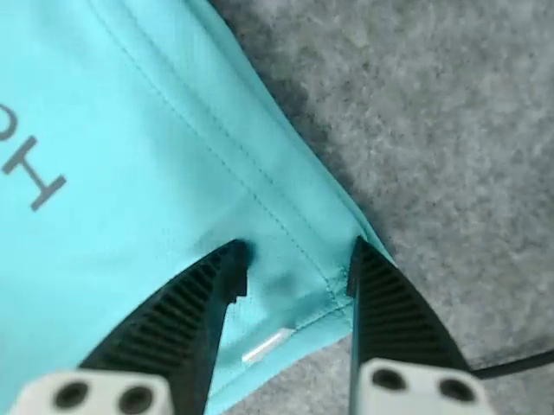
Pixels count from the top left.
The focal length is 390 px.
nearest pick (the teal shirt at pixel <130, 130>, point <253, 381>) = The teal shirt at pixel <130, 130>
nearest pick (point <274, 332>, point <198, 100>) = Point <198, 100>
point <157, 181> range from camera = 0.123 metres
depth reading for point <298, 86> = 0.113 metres
